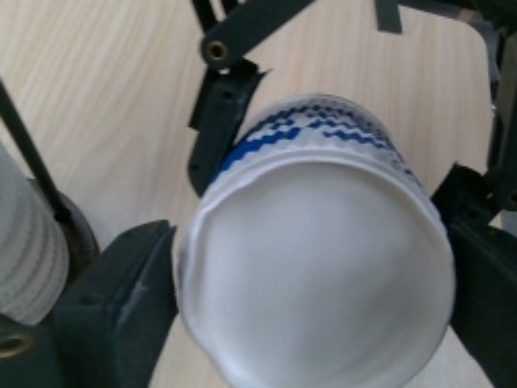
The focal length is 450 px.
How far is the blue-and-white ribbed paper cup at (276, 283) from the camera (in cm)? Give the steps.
Real size ≈ 5.1 cm
Edges: (193, 336), (424, 190)
Apparent size = sqrt((424 - 193)^2 + (336 - 190)^2) = 273 px
Distance = focal length * real size / apparent size = 450 * 5.1 / 273 = 8.4 cm
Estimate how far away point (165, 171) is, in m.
0.27
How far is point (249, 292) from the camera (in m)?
0.08
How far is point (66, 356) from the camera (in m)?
0.07
